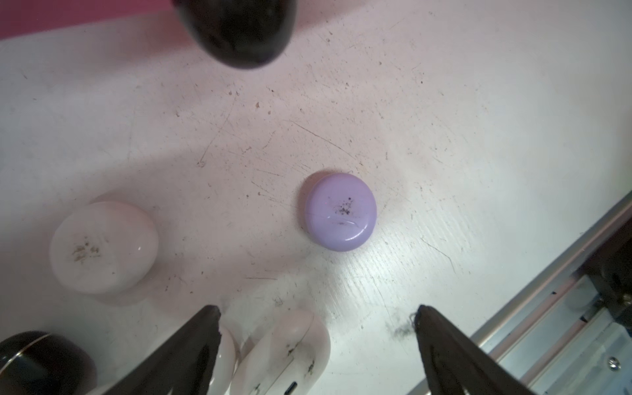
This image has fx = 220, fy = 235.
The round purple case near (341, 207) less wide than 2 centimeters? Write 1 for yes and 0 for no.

0

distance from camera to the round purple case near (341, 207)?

approx. 5.5 inches

